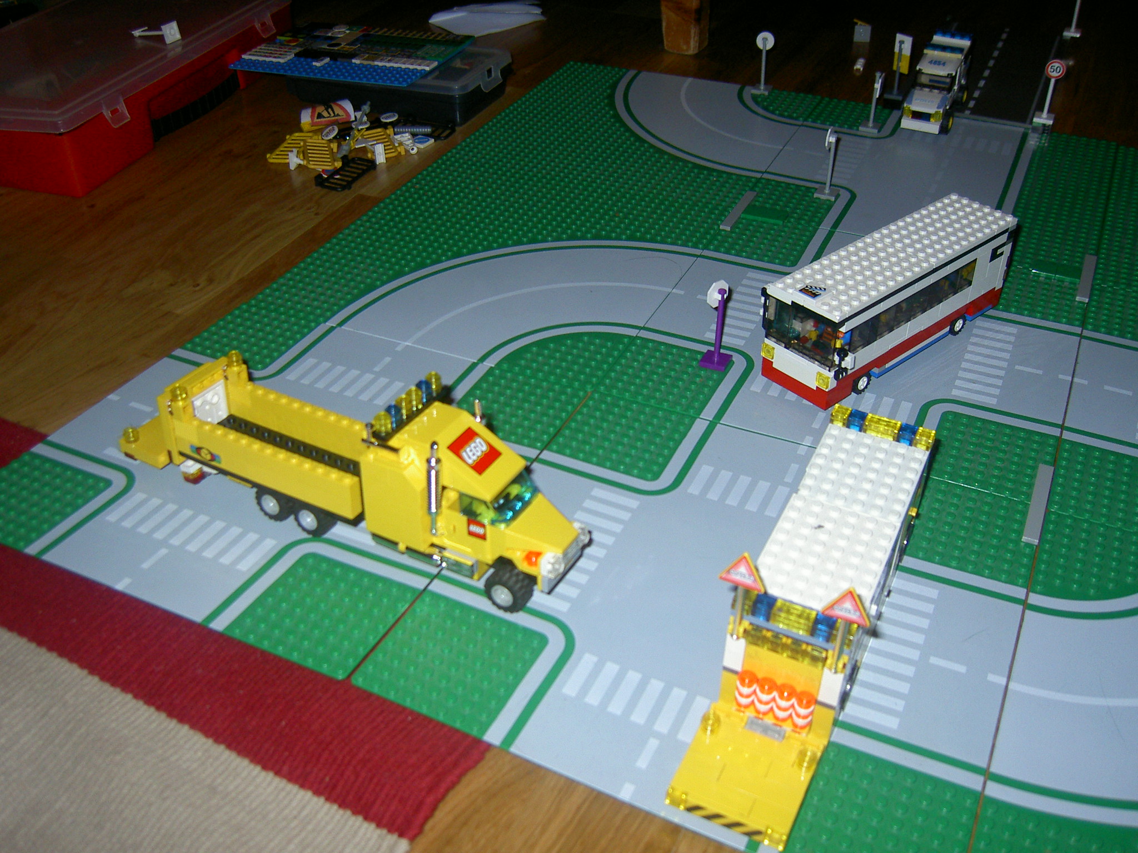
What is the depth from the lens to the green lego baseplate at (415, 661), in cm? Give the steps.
Edges: (267, 587), (516, 687)
True span across the view ≈ 12.1 cm
Apparent span = √((516 - 267)² + (687 - 587)²) = 268 px
Focal length ≈ 1120 px
Depth = focal length × true span / apparent span = 1120 × 12.1 / 268 = 50.6 cm
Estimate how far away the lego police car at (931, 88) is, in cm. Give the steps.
Edges: (957, 33), (923, 131)
True span across the view ≈ 9.2 cm
Apparent span = √((957 - 923)² + (131 - 33)²) = 104 px
Depth = focal length × true span / apparent span = 1120 × 9.2 / 104 = 99.1 cm
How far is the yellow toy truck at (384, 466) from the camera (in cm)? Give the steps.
Edges: (173, 383), (587, 544)
True span across the view ≈ 22.2 cm
Apparent span = √((587 - 173)² + (544 - 383)²) = 444 px
Depth = focal length × true span / apparent span = 1120 × 22.2 / 444 = 56.0 cm
